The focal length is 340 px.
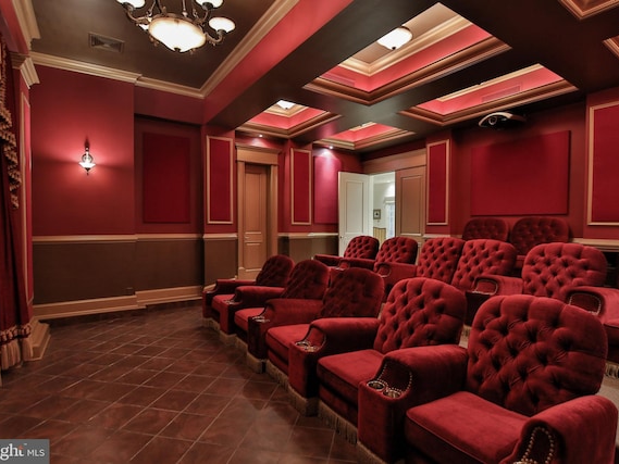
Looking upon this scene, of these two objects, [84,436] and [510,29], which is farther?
[510,29]

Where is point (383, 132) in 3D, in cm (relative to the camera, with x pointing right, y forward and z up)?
(156, 707, 210)

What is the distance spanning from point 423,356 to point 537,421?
57 centimetres

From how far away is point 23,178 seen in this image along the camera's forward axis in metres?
3.59

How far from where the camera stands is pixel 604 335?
4.51 ft

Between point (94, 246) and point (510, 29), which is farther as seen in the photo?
point (94, 246)

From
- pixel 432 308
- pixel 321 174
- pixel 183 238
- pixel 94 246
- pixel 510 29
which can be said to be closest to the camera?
pixel 432 308

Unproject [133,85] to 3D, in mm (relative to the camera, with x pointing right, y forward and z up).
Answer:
(-2541, 5022, 2126)

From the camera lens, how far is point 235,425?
7.16ft

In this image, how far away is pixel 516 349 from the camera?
5.19 feet

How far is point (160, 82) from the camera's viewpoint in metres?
5.29

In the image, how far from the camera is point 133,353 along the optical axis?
3.45 m

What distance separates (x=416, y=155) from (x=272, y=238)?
3387 millimetres

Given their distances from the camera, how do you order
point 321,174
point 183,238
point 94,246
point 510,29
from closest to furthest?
point 510,29
point 94,246
point 183,238
point 321,174

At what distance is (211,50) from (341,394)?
422 cm

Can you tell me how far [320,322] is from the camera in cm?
234

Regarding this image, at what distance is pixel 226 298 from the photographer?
398 centimetres

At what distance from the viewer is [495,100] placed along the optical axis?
193 inches

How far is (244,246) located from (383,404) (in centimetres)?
552

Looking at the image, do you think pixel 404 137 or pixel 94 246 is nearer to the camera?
pixel 94 246

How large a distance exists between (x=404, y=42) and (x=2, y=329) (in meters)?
4.71

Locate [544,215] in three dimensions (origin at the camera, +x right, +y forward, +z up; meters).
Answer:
(3.46, 4.88, 0.24)

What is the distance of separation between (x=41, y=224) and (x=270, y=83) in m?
3.40
